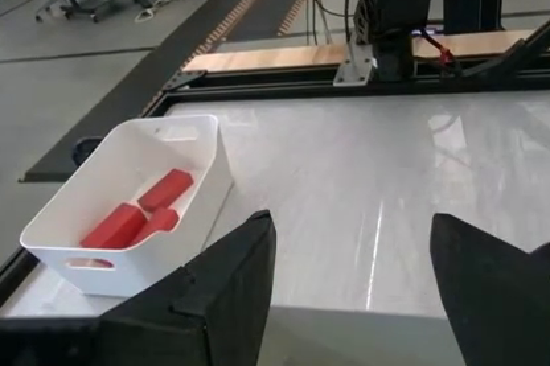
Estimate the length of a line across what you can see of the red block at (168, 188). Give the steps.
Real span ≈ 6.3 cm
Opposite edges: (146, 209), (186, 173)
Apparent span = √((186 − 146)² + (209 − 173)²) = 54 px
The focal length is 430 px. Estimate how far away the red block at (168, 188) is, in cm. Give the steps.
Depth = focal length × real span ÷ apparent span = 430 × 6.3 ÷ 54 = 50.2 cm
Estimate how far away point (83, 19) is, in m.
4.11
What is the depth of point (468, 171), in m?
0.46
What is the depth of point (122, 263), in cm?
36.7
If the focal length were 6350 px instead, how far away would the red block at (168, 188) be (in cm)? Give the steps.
Depth = focal length × real span ÷ apparent span = 6350 × 6.3 ÷ 54 = 740.8 cm
